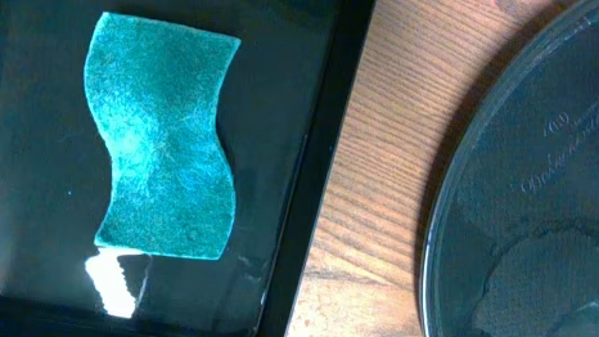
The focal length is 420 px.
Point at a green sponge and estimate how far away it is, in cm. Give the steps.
Pixel: (158, 61)
Endpoints: (156, 253), (163, 22)
Size in the image = √((163 - 156)² + (253 - 22)²) = 231 px
True size ≈ 11.2 cm
Distance = focal length × true size / size in the image = 420 × 11.2 / 231 = 20.4 cm
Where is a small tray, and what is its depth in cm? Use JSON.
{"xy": [9, 183], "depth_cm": 22.2}
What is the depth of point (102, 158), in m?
0.227
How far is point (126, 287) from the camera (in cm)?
24.4
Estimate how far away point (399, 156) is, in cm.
25.7
